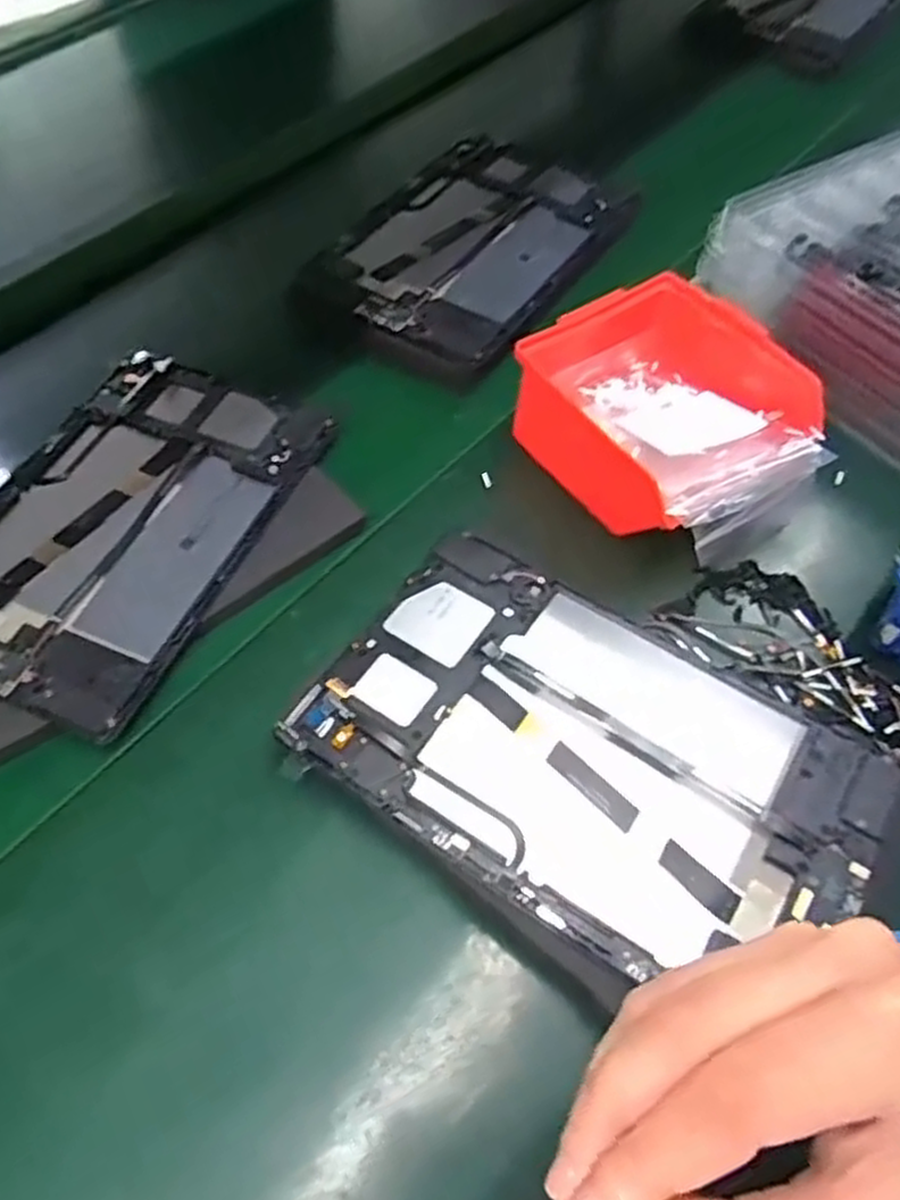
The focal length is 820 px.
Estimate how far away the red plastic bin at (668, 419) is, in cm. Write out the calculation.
Endpoints: (514, 410), (826, 410)
True size ≈ 17.9 cm
Size in the image = 826 − 514 = 312 px
Distance = focal length × true size / size in the image = 820 × 17.9 / 312 = 47.0 cm
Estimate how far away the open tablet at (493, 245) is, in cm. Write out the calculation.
Endpoints: (370, 345), (560, 166)
True size ≈ 18.5 cm
Size in the image = √((560 − 370)² + (345 − 166)²) = 261 px
Distance = focal length × true size / size in the image = 820 × 18.5 / 261 = 58.1 cm
